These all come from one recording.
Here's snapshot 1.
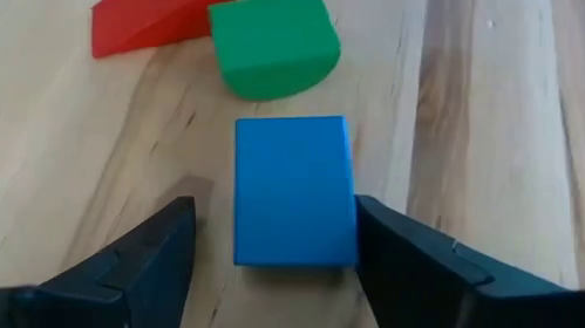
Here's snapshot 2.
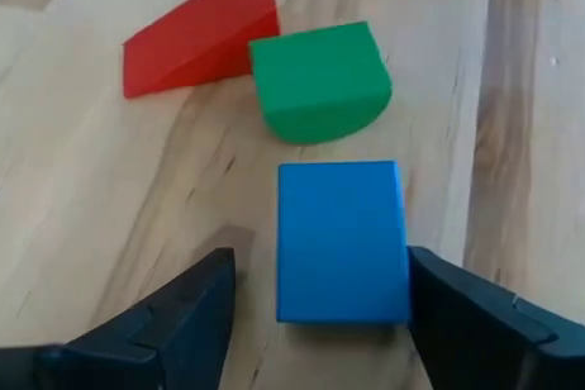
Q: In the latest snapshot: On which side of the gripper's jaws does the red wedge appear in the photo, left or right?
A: left
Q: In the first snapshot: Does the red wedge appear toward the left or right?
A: left
